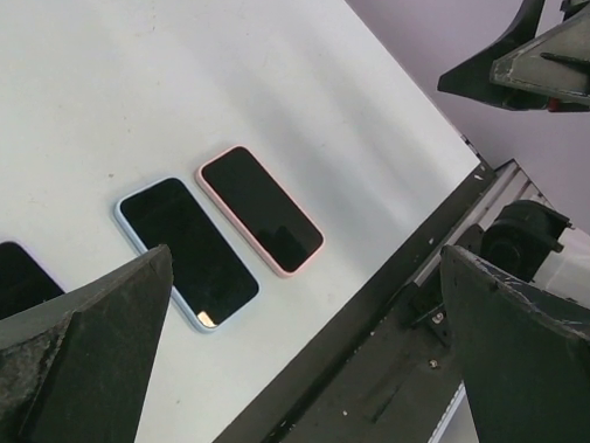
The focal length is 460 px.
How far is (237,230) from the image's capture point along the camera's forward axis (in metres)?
0.484

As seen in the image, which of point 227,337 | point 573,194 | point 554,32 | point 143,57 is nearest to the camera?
point 554,32

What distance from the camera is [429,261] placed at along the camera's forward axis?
594mm

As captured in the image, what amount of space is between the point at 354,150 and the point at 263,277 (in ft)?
0.788

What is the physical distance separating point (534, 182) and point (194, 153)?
60.9 centimetres

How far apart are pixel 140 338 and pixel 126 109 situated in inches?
16.17

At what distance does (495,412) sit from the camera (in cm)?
10.6

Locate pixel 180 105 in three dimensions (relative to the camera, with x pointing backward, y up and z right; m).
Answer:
(-0.515, 0.131, -0.129)

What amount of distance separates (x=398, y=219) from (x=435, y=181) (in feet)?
0.371

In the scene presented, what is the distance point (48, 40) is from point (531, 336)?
1.748ft

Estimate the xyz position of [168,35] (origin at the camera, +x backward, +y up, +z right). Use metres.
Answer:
(-0.550, 0.226, -0.154)

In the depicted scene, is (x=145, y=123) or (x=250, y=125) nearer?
(x=145, y=123)

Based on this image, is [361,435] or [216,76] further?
[216,76]

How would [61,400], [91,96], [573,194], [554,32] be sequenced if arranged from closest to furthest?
[61,400], [554,32], [91,96], [573,194]

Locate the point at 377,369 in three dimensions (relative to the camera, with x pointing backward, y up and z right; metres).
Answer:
(-0.486, -0.157, 0.088)

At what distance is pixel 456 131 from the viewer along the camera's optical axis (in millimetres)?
756

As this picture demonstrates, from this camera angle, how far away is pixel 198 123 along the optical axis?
1.693ft

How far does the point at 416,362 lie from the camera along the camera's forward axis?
511mm

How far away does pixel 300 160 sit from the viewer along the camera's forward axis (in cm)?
56.5

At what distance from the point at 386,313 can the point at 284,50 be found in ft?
1.263

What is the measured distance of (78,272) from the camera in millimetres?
394

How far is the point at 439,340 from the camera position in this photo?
0.539m

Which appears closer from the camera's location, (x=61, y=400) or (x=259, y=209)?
(x=61, y=400)
